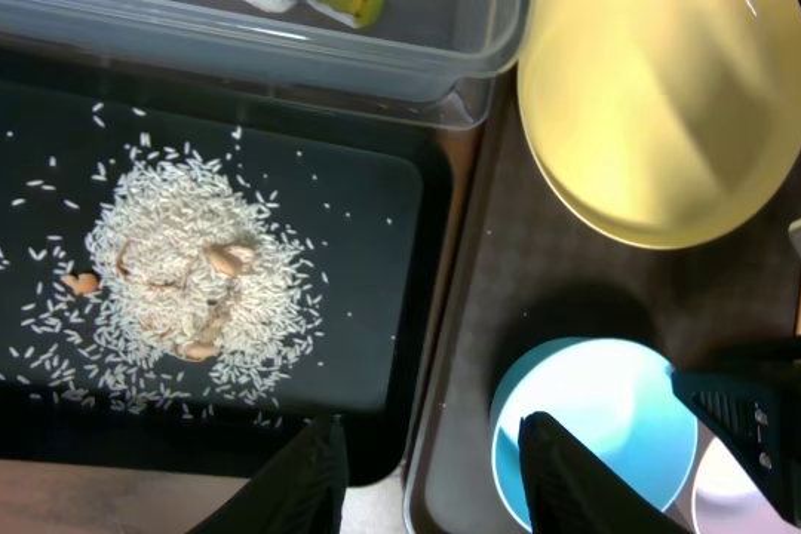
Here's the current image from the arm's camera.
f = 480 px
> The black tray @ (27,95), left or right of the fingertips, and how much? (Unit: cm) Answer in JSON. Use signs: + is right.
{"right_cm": -20.2}
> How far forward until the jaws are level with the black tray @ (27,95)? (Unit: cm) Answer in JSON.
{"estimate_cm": 18.3}
